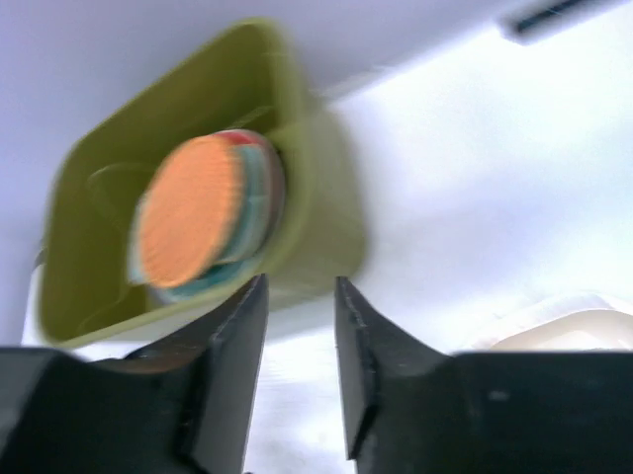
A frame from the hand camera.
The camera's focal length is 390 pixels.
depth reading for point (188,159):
43.4cm
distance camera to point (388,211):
42.7cm
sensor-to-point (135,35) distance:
43.4cm
